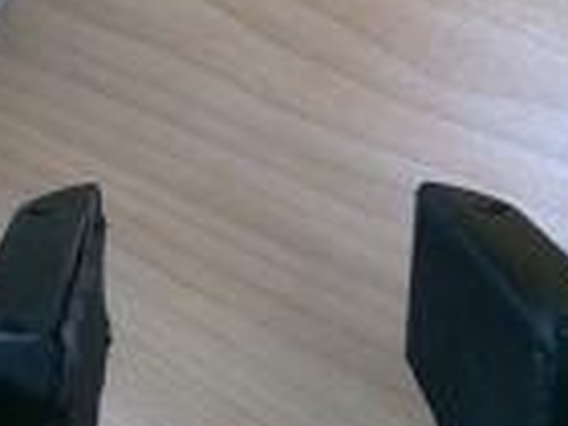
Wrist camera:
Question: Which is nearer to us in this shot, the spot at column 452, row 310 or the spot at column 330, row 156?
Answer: the spot at column 452, row 310

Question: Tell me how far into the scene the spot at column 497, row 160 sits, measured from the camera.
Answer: 195 mm

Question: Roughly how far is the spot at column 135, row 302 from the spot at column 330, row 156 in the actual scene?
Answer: 53 mm

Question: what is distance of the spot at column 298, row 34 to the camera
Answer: 203 mm

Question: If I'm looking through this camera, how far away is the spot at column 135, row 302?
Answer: 187 mm

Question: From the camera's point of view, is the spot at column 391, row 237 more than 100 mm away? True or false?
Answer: true

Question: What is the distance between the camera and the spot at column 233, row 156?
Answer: 196 mm

